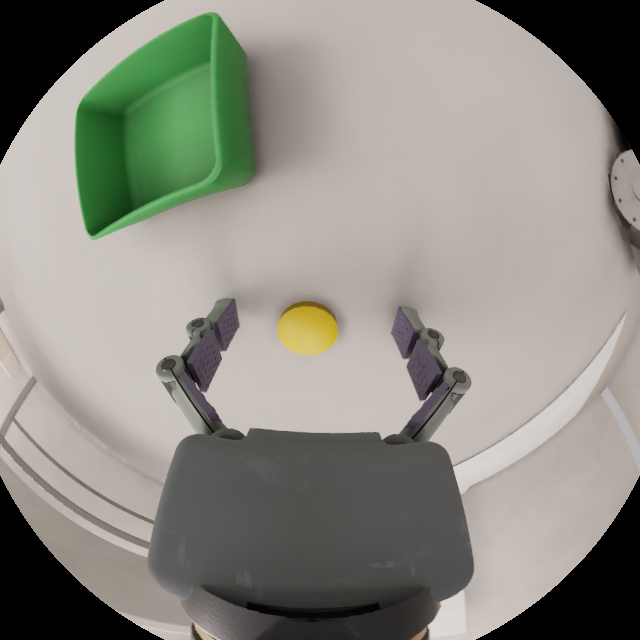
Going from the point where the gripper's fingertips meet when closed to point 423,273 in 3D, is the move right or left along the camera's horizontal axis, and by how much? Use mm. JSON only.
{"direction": "right", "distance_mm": 73}

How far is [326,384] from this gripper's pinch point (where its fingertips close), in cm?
8.5

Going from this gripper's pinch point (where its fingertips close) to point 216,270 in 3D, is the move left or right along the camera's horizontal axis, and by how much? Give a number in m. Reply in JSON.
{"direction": "left", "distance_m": 0.068}

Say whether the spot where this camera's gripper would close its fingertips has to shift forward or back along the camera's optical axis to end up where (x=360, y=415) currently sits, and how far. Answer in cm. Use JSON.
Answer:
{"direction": "forward", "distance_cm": 9.0}

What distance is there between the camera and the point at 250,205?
0.109 metres

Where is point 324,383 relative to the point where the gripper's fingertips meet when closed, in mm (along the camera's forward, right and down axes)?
(55, 7, 62)

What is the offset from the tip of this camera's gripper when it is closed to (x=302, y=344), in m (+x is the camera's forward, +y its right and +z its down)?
(0.012, -0.010, 0.020)

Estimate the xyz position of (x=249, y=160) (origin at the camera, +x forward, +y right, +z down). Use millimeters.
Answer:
(82, -35, -79)

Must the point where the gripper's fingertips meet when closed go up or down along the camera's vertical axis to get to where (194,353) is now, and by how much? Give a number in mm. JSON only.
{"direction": "down", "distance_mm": 19}

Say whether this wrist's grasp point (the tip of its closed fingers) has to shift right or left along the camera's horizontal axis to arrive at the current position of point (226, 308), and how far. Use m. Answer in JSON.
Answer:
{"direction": "left", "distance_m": 0.054}

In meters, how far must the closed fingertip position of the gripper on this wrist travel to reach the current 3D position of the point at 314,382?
0.082

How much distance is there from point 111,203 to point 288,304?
5.77 inches

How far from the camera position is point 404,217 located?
0.113m

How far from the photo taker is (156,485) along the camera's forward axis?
3.712 ft

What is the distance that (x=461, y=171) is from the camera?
91 mm

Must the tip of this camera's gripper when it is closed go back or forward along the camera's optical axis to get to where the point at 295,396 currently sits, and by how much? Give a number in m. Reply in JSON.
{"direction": "forward", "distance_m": 0.067}

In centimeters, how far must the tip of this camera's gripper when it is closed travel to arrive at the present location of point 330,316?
1.0

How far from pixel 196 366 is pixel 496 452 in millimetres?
841

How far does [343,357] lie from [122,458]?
6.172 ft

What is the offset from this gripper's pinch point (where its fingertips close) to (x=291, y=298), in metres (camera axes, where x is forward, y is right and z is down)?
(0.005, -0.017, -0.012)
